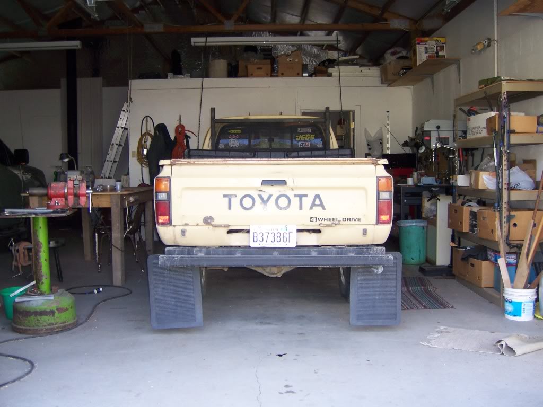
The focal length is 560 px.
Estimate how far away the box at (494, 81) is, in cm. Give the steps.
Opposite edges: (478, 88), (512, 78)
Physical size ≈ 30.5 cm
Apparent size = sqrt((512 - 478)^2 + (88 - 78)^2) = 35 px
Depth = focal length * physical size / apparent size = 560 * 30.5 / 35 = 488.0 cm
